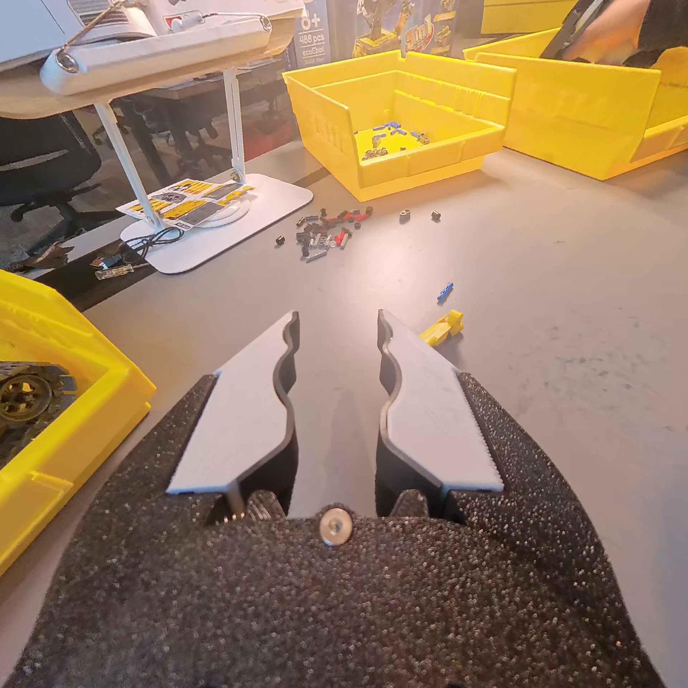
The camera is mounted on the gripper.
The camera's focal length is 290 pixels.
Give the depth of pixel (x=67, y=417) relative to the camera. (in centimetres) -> 15.3 centimetres
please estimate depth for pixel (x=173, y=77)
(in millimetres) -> 259 millimetres
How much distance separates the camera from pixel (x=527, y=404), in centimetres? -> 18.7 centimetres
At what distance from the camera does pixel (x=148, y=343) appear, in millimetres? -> 254 millimetres
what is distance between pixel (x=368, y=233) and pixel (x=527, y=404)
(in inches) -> 9.5 inches
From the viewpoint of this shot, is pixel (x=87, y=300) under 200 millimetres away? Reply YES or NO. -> NO
